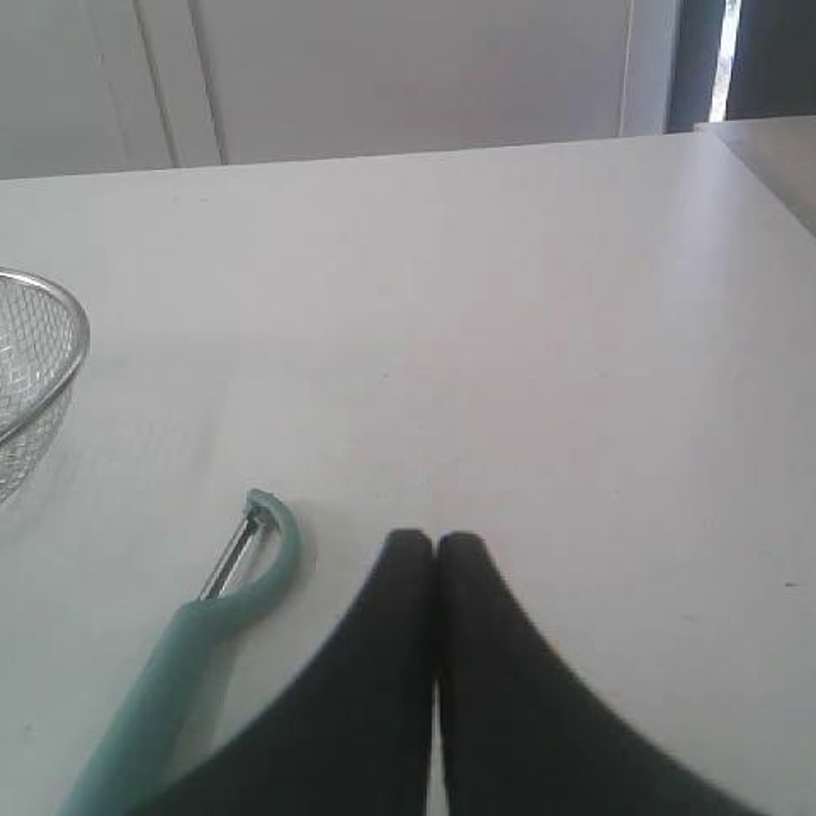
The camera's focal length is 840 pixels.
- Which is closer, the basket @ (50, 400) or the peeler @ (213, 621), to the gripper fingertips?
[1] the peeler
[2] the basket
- [1] the peeler
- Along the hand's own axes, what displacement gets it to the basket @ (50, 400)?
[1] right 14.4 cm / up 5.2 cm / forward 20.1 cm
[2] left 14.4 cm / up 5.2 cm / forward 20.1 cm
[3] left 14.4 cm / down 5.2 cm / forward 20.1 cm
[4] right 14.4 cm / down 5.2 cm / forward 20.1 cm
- [3] left 14.4 cm / down 5.2 cm / forward 20.1 cm
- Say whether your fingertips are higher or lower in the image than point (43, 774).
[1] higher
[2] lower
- [1] higher
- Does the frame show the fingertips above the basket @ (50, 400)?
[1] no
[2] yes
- [1] no
